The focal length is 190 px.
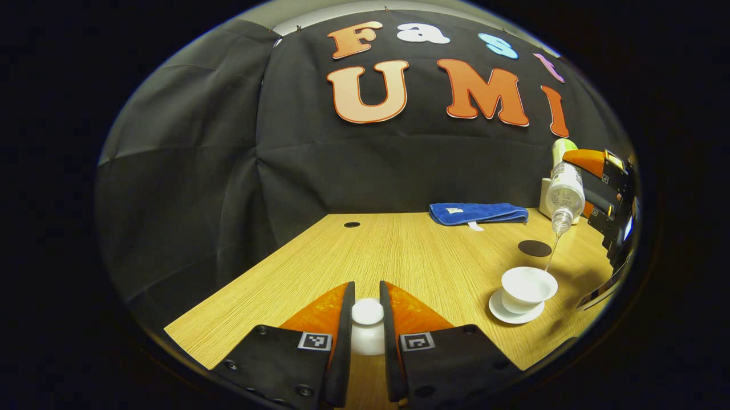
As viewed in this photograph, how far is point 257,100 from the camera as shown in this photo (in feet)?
1.838

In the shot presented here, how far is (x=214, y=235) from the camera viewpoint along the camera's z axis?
0.453 meters

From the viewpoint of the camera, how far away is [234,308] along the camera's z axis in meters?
0.191

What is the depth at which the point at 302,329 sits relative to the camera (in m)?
0.072

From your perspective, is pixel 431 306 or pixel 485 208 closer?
pixel 431 306

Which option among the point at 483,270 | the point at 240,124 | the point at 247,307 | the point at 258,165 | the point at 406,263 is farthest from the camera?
the point at 258,165

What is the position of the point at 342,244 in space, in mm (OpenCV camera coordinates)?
(-61, 112, 487)

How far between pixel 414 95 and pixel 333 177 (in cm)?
51.1

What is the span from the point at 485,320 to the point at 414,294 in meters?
0.127

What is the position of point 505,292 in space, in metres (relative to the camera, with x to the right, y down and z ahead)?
(0.174, 0.119, 0.152)

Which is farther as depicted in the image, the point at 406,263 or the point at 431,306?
the point at 406,263

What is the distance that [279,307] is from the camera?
8.60 inches

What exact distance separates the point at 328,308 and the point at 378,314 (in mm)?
31

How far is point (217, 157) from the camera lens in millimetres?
450

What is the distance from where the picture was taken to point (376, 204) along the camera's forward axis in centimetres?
76.4

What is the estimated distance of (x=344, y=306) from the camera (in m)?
0.100

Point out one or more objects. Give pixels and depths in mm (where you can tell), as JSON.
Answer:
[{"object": "bottle", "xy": [564, 193]}, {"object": "folded blue cloth", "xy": [478, 213], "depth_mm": 561}, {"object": "dark round coaster", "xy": [534, 247]}, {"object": "teacup lid", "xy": [367, 327], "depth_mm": 86}]

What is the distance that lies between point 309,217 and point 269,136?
45.1 cm
